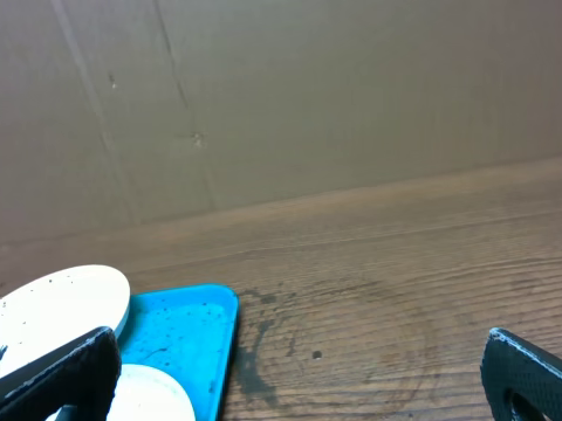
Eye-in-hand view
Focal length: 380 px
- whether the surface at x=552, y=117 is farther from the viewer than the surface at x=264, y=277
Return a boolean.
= True
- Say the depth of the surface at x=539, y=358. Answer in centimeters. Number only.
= 7.2
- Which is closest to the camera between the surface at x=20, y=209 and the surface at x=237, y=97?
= surface at x=237, y=97
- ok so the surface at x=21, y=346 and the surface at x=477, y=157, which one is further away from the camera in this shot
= surface at x=477, y=157
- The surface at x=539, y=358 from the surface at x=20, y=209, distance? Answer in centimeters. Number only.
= 78.9
